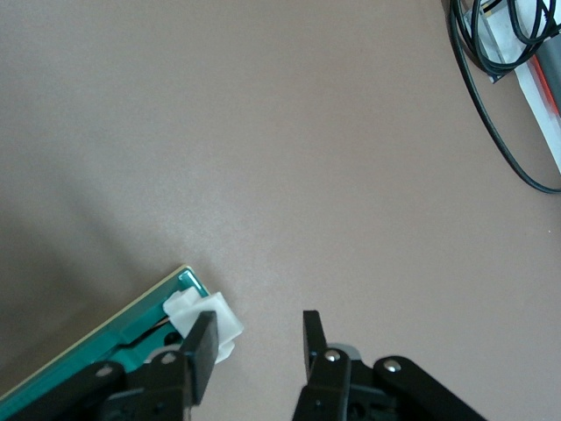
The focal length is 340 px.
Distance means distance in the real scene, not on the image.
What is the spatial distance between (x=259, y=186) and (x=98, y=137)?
4.17 inches

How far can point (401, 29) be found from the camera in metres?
0.309

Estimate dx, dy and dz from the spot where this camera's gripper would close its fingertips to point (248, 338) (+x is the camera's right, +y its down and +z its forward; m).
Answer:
(-0.013, 0.027, 0.069)

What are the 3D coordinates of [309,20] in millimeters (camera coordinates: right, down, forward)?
(21, -153, 269)

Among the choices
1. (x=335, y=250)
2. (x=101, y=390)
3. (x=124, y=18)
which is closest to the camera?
(x=101, y=390)

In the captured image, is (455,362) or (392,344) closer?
(392,344)

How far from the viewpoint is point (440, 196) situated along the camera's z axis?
0.316m

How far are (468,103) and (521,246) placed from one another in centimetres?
16.5

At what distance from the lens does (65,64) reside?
0.647 feet

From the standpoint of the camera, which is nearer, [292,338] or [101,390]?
[101,390]

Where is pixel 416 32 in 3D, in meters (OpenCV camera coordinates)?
(0.126, -0.168, 0.316)

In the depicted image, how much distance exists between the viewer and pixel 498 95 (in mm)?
361

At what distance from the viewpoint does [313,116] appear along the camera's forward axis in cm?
26.4

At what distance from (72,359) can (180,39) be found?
20.0cm

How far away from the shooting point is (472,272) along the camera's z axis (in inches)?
12.91

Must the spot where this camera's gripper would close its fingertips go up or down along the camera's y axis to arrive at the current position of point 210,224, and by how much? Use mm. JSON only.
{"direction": "up", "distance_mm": 52}

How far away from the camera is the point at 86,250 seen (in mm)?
196

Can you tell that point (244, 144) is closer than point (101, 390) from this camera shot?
No

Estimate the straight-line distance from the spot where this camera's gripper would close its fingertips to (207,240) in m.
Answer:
0.084

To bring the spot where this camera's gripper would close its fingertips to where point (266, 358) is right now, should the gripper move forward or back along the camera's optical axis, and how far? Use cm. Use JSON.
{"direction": "forward", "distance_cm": 7.4}

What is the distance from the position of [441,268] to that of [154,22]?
0.304 m

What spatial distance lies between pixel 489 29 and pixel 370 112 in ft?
0.664

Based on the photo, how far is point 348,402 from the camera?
3.92 inches

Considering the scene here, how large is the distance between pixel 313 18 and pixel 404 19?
0.100 metres

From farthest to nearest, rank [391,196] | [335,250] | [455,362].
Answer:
[455,362], [391,196], [335,250]

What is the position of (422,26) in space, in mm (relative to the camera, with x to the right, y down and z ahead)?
(133, -176, 320)

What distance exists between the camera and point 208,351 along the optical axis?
0.143 meters
